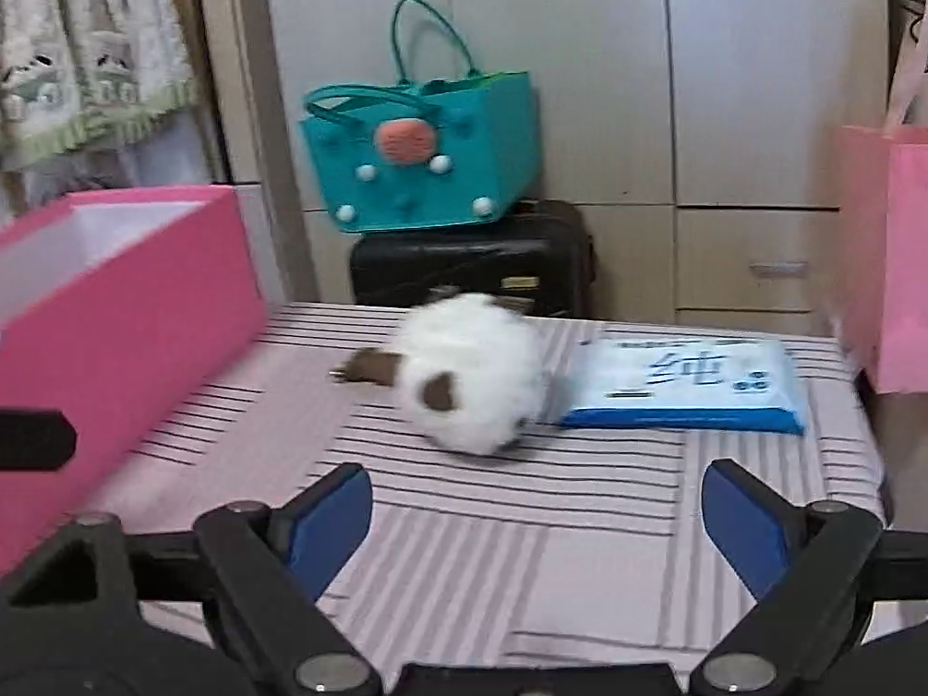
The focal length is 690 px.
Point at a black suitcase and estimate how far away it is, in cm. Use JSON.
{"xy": [469, 253], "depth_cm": 99.5}
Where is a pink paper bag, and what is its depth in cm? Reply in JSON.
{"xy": [908, 253], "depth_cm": 61.1}
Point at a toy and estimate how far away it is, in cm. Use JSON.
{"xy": [472, 379], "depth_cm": 31.5}
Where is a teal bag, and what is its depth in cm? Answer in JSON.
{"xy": [417, 157], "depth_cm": 95.9}
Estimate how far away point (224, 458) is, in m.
0.35
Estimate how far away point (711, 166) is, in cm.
108.3
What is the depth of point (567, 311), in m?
1.02
